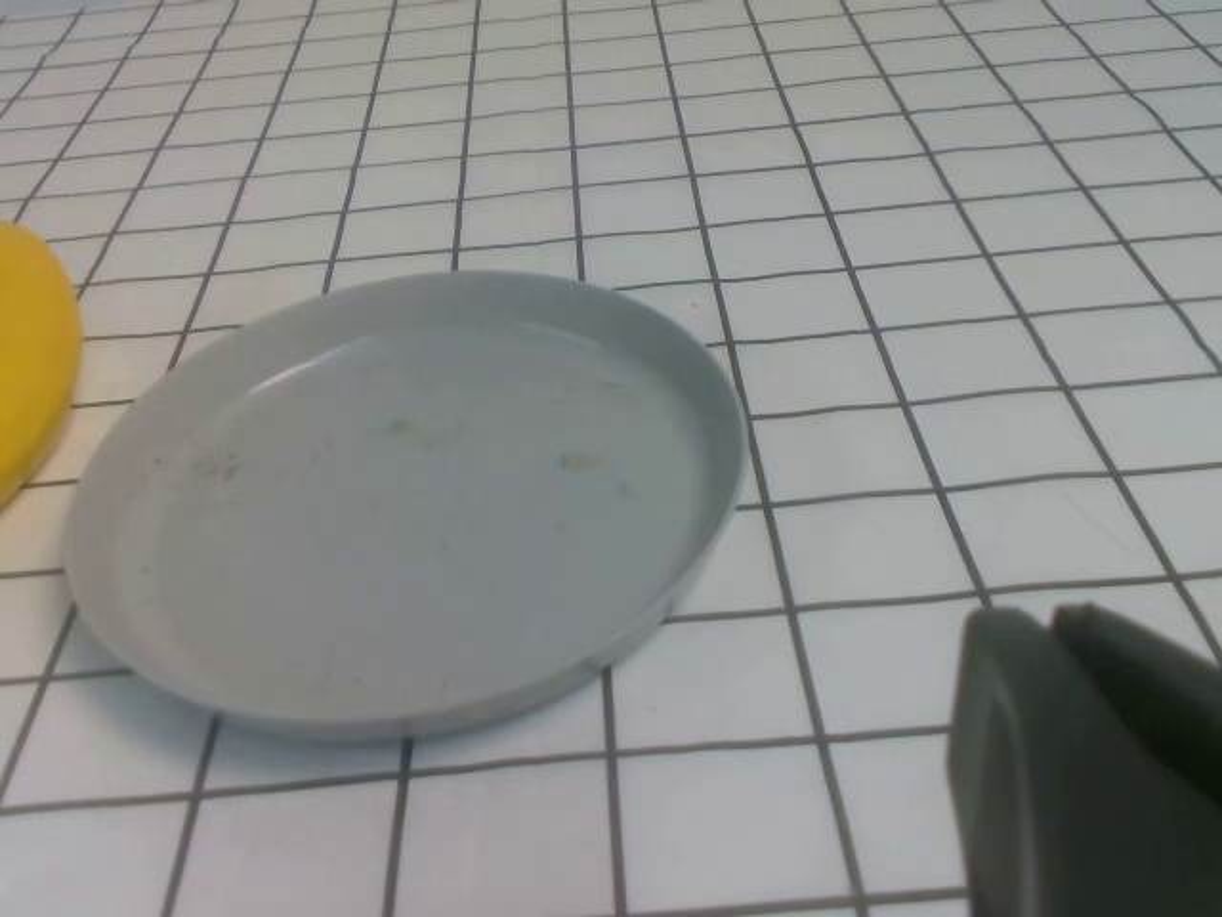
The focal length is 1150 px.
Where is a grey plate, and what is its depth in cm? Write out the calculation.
Pixel: (411, 497)
Endpoints: (65, 560), (744, 455)
Apparent size = √((744 − 65)² + (560 − 455)²) = 687 px
Actual size ≈ 18.4 cm
Depth = focal length × actual size / apparent size = 1150 × 18.4 / 687 = 30.8 cm
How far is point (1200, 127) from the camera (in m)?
0.462
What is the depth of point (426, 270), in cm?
43.8
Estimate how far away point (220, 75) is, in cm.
60.4
